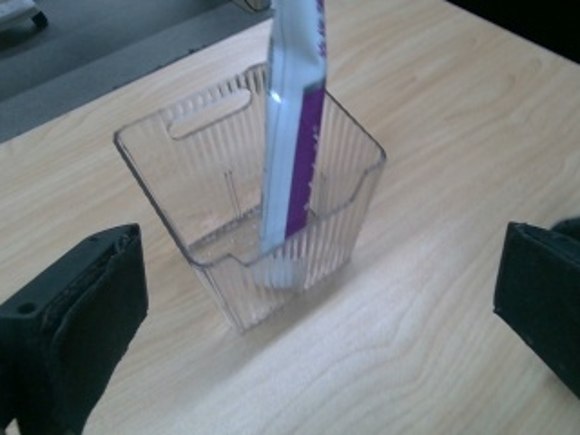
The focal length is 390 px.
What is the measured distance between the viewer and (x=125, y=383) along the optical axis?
0.238m

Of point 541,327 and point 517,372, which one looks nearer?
point 541,327

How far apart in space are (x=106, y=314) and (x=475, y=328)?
0.793 ft

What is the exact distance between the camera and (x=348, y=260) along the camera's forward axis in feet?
0.913

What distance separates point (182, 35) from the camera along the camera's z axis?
152.6cm

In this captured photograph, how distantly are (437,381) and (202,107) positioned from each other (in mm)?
210

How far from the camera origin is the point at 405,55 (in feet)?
1.349

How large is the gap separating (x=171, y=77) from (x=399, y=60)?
23.5cm

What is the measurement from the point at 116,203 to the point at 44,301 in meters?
0.274

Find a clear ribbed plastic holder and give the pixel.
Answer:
(251, 212)

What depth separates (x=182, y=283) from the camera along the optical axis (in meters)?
0.274

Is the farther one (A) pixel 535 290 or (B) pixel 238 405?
(B) pixel 238 405

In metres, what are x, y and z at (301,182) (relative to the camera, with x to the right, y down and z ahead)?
(0.006, -0.017, 0.193)

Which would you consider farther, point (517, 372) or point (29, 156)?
point (29, 156)

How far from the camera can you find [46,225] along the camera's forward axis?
302 mm

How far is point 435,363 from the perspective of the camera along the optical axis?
0.792 ft

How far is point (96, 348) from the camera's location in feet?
0.230

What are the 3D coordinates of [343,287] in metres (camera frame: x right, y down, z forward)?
(0.036, 0.048, 0.270)
